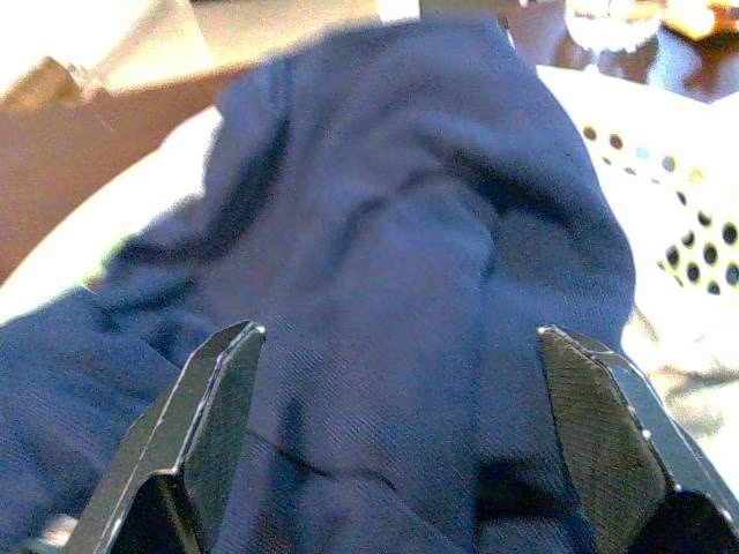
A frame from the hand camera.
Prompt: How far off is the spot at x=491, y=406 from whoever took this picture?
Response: Roughly 4.1 inches

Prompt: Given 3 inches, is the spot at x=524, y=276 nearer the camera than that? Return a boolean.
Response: False

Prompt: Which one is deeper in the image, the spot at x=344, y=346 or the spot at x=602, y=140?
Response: The spot at x=602, y=140

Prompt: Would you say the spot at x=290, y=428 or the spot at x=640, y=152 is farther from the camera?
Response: The spot at x=640, y=152

